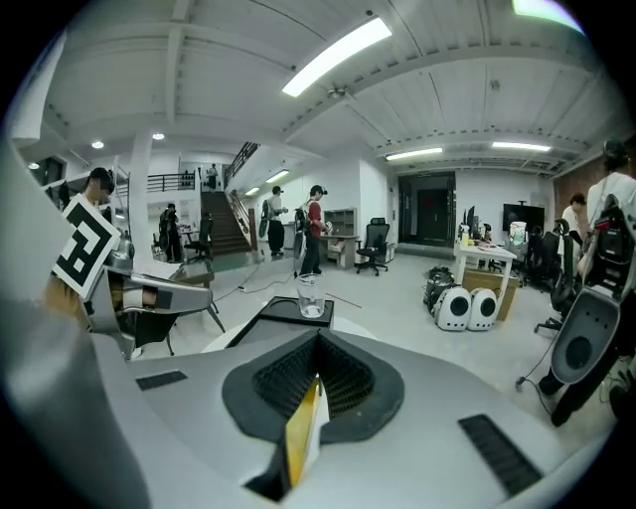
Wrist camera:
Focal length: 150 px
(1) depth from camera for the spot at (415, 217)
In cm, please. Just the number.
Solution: 465
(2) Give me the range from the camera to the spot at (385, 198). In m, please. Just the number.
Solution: 3.66
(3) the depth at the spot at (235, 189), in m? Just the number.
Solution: 5.08
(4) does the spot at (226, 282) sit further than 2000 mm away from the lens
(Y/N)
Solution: Y
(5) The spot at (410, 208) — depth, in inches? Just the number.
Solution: 184
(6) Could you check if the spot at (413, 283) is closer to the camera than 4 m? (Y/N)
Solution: Y
